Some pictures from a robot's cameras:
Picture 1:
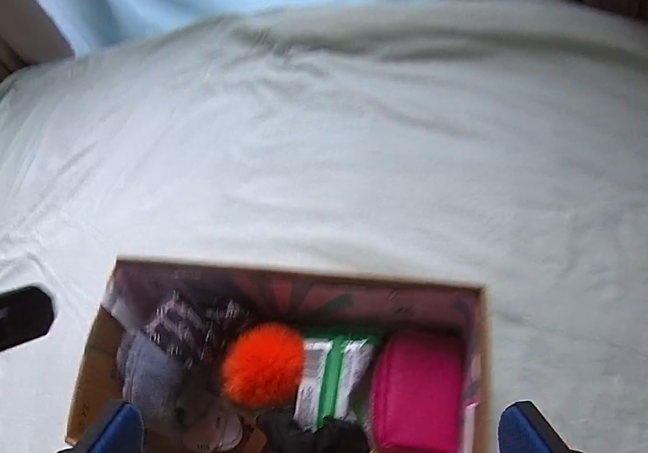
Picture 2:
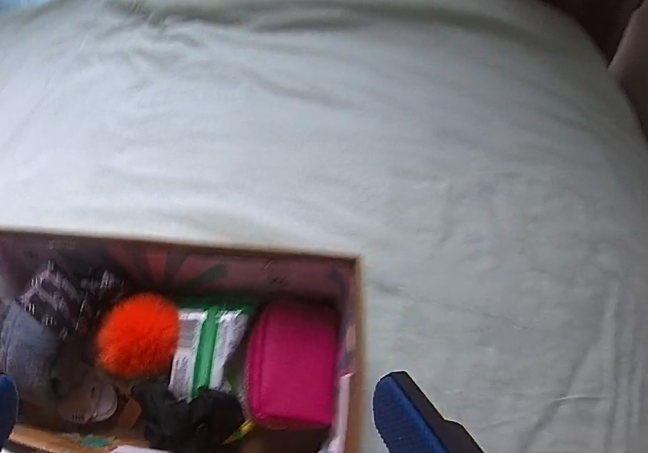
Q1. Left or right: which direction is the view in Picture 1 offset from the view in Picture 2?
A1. left

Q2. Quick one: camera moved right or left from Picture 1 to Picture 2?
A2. right

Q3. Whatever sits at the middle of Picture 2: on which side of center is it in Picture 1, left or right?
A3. right

